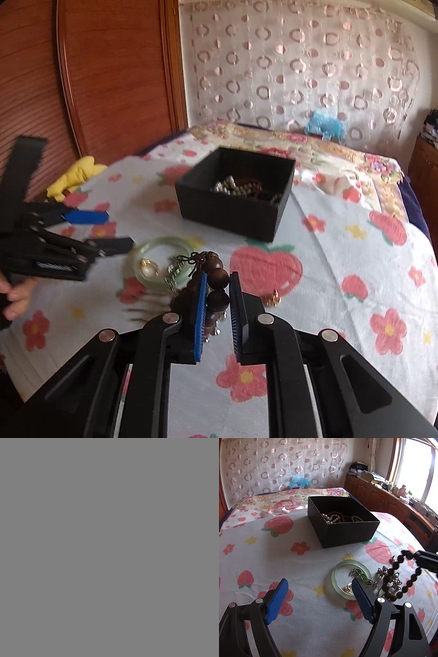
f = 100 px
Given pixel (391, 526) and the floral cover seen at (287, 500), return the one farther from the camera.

the floral cover seen at (287, 500)

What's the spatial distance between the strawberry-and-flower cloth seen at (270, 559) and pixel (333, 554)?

around 11.5 cm

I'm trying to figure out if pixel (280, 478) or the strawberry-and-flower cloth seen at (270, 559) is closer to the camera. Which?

the strawberry-and-flower cloth seen at (270, 559)

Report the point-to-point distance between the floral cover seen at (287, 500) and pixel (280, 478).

around 97.9 cm

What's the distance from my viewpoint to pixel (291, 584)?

around 14.0 cm

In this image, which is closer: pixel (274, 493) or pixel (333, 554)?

pixel (333, 554)

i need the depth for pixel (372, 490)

around 137.9 cm

